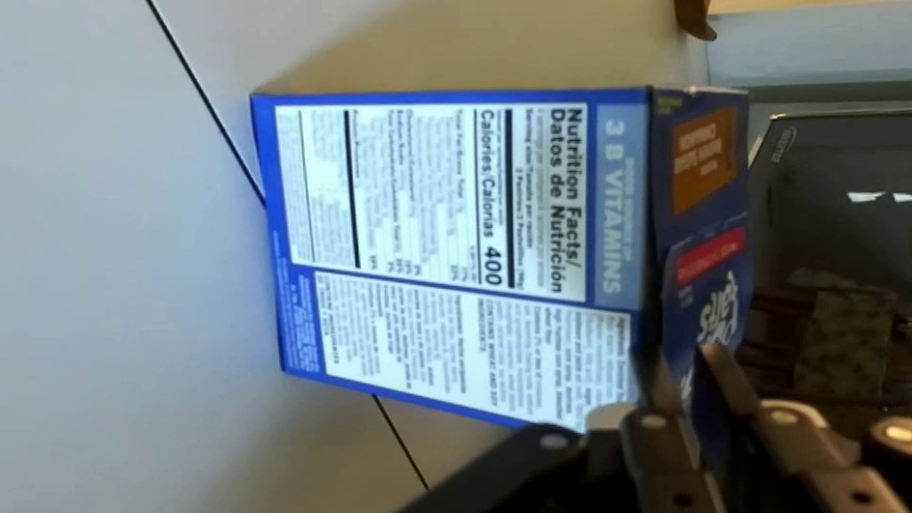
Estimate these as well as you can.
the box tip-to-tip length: 15.5 cm
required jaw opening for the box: 9.2 cm
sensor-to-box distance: 19.7 cm
